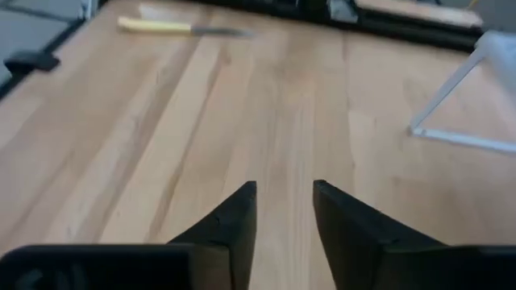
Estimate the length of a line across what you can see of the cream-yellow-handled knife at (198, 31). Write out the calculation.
Physical size ≈ 19.7 cm
Opposite edges: (118, 23), (245, 36)
Apparent size = √((245 - 118)² + (36 - 23)²) = 128 px
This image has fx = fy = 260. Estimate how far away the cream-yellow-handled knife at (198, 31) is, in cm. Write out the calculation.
Depth = focal length × physical size / apparent size = 260 × 19.7 / 128 = 40.0 cm
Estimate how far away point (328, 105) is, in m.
0.356
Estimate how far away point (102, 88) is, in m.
0.329
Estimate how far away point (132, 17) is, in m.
0.429
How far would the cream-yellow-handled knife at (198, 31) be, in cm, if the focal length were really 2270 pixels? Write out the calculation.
Depth = focal length × physical size / apparent size = 2270 × 19.7 / 128 = 349.4 cm
